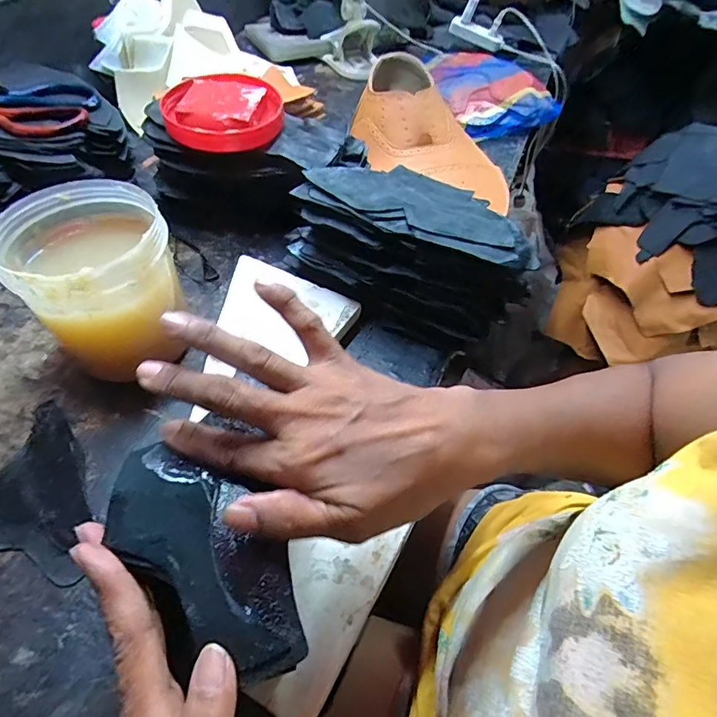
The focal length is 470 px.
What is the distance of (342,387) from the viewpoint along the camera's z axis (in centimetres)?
23.7

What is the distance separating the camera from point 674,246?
839mm

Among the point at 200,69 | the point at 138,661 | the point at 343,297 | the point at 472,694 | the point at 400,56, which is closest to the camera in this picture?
the point at 138,661

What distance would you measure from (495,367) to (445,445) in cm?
119.0

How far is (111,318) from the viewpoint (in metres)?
0.356

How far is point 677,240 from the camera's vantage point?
84.0 centimetres

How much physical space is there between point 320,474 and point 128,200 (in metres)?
0.309

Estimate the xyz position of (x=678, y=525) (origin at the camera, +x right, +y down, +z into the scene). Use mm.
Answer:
(126, 66, 186)

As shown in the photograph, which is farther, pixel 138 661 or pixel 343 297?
pixel 343 297

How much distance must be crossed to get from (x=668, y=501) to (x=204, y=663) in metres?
0.204

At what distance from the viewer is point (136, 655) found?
0.191m

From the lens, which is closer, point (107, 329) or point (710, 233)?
point (107, 329)

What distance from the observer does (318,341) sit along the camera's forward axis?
25.0 cm

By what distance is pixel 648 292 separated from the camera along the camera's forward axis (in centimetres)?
87.0

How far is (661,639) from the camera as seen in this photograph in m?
0.173

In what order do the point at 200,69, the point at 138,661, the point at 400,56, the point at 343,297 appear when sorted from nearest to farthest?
1. the point at 138,661
2. the point at 343,297
3. the point at 400,56
4. the point at 200,69

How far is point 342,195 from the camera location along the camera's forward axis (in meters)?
0.417

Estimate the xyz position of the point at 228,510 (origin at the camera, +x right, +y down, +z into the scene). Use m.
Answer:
(-0.058, 0.068, 0.209)

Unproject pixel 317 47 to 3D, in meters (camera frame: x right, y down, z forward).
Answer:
(-0.074, -0.559, 0.843)

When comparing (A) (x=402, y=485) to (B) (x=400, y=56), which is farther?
(B) (x=400, y=56)

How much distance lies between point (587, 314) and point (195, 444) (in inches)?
34.78

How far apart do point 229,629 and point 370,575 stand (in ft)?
0.385

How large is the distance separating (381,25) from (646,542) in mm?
882
